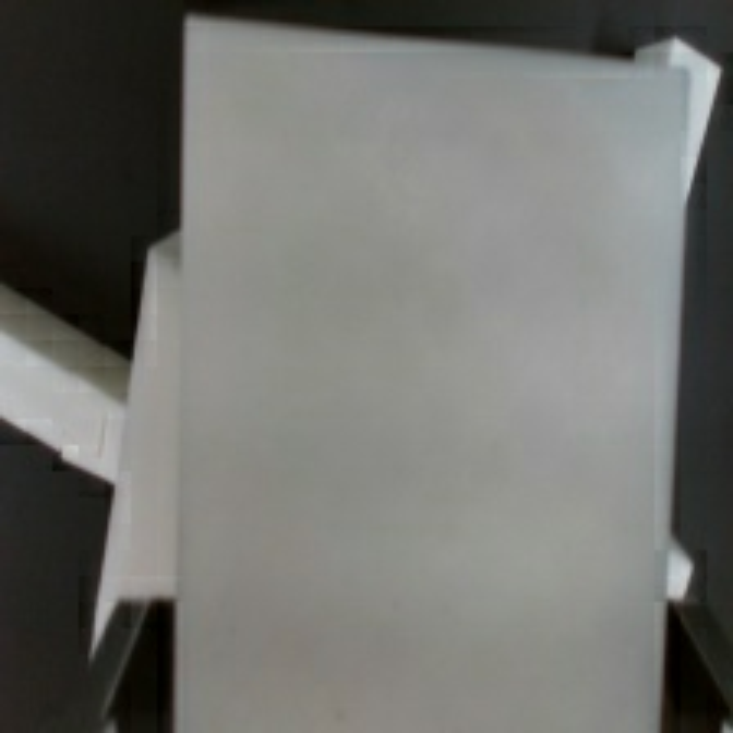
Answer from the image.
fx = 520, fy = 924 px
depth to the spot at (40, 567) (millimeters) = 251
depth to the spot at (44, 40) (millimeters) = 222
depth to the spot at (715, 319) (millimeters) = 243
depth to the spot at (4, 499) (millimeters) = 246
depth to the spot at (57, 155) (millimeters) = 228
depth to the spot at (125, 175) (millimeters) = 230
